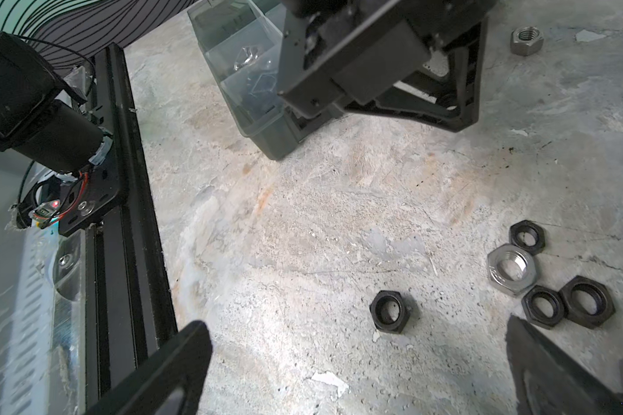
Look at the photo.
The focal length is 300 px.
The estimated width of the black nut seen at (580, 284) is twenty-five millimetres.
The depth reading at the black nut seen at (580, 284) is one hundred fifty-seven millimetres.
